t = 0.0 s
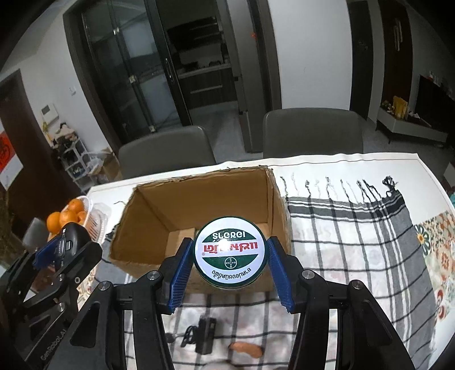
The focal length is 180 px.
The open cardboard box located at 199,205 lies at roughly 30.9 centimetres from the camera.
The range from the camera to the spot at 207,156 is 52.4 centimetres.
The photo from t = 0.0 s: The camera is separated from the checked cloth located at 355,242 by 28.2 centimetres.
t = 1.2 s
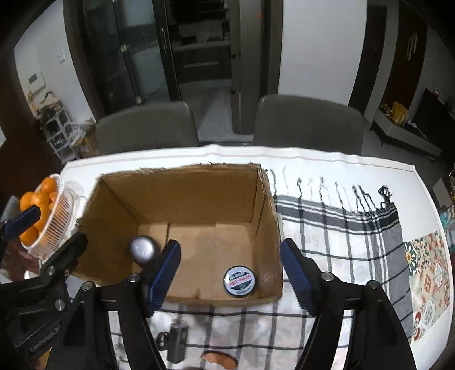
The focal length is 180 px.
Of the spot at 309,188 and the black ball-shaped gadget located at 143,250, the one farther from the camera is the spot at 309,188.
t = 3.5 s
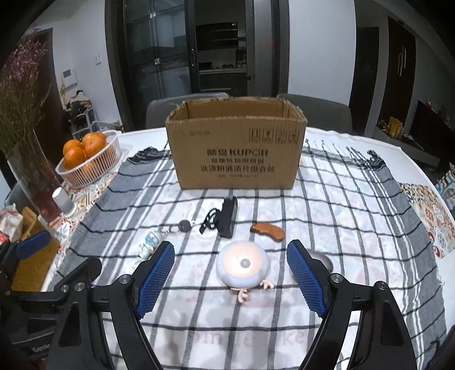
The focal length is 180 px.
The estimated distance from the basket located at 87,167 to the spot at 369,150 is 92.2 centimetres.
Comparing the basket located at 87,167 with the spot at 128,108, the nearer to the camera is the basket located at 87,167.
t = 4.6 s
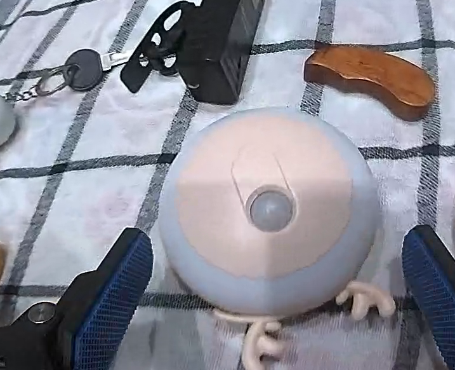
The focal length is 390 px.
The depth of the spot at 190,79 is 15.3 centimetres.
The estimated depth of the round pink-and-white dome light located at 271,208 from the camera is 10.9 centimetres.
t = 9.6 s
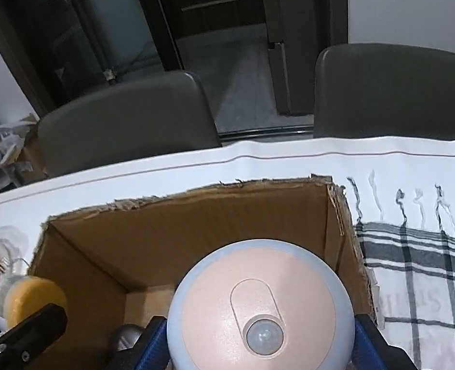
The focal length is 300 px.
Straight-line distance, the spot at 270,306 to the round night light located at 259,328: 0.8 centimetres.
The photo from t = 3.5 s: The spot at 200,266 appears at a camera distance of 23.9 centimetres.
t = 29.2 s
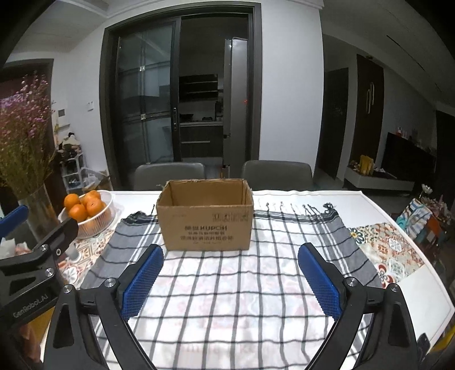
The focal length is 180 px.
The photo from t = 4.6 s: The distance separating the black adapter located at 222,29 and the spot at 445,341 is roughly 13.4 centimetres.
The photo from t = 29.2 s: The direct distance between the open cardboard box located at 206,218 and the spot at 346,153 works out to 292.5 centimetres.
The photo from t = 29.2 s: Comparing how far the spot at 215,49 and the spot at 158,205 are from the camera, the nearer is the spot at 158,205.
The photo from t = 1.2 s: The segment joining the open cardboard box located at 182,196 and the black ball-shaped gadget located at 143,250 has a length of 11.9 centimetres.
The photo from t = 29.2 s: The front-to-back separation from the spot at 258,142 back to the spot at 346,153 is 91.1 centimetres.
